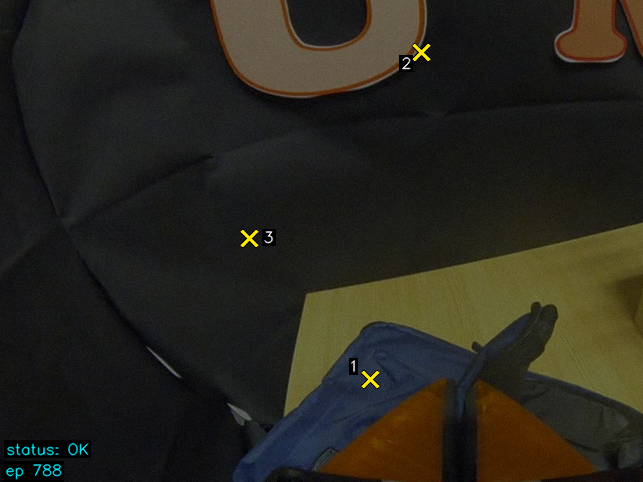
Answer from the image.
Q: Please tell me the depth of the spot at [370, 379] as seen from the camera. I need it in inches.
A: 15.5
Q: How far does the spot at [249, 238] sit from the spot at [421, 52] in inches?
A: 17.6
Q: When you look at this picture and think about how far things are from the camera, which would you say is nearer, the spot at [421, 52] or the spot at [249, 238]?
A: spot at [421, 52]
